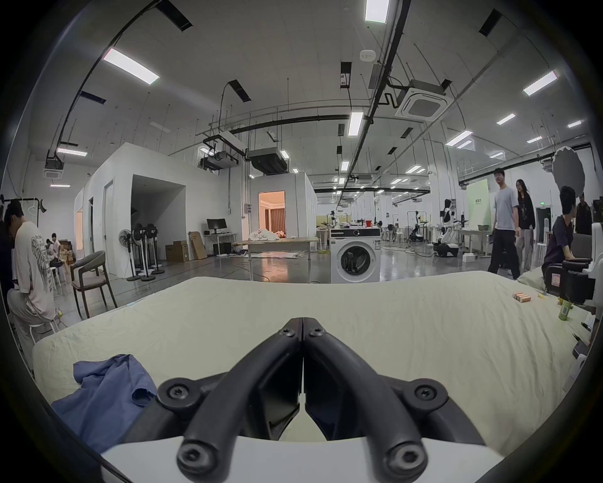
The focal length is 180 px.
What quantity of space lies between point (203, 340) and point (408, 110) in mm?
4476

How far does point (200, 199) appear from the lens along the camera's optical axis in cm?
530.4

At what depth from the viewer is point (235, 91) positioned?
4.045 m

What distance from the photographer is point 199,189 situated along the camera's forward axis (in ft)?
17.198

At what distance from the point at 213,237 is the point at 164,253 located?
1.895 metres

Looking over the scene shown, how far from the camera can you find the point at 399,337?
40.4 cm

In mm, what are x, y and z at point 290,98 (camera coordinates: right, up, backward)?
(-363, 4723, -4618)

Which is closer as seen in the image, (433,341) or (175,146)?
(433,341)

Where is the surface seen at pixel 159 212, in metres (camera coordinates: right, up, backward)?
(-4.923, 1.036, -4.822)

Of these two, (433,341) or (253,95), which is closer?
(433,341)

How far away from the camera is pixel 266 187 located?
7.046 metres

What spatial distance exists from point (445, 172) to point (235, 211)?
8409 mm

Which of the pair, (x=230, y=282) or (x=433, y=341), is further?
(x=230, y=282)

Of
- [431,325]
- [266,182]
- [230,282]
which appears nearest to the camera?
[431,325]

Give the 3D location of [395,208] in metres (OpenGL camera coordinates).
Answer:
(4.293, 1.542, -7.333)

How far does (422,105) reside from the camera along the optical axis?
7.500ft

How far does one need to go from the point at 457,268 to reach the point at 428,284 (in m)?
3.197

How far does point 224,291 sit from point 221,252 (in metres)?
5.446

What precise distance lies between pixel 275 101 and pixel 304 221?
15.125 ft

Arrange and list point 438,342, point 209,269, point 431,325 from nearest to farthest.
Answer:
point 438,342 < point 431,325 < point 209,269

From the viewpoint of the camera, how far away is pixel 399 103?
256.4 cm

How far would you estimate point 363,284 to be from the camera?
89.3 cm

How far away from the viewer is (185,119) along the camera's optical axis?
15.335ft
